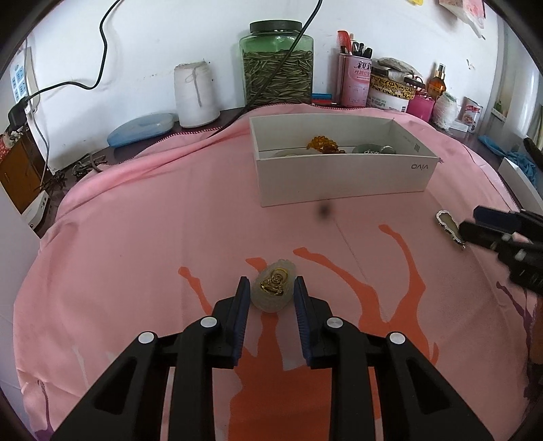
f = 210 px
the spot at pixel (132,142) camera range: 0.31 m
lens-to-spot at pixel (169,292) distance: 0.13 m
measured depth of the spot at pixel (165,233): 0.16 m
the spot at pixel (340,335) z distance from camera: 0.07 m
depth at the spot at pixel (255,144): 0.16 m
